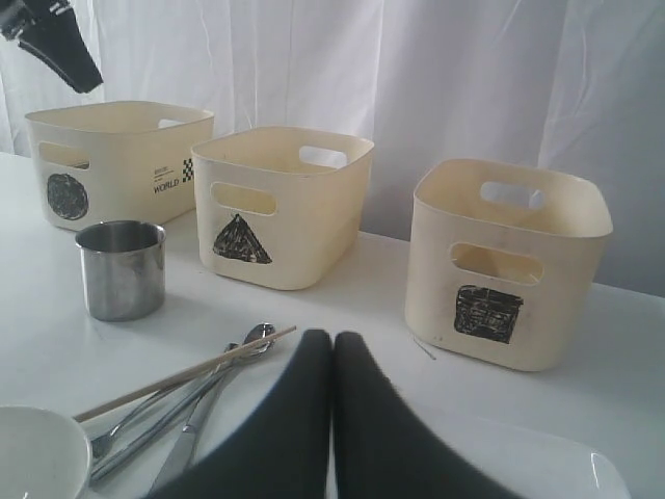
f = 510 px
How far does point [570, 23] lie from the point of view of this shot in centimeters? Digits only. 64.0
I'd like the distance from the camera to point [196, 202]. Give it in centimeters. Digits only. 58.5
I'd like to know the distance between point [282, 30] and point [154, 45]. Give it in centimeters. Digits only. 24.9
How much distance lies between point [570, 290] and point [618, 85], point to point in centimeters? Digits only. 36.1
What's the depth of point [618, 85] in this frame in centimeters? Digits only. 64.8
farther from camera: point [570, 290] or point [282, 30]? point [282, 30]
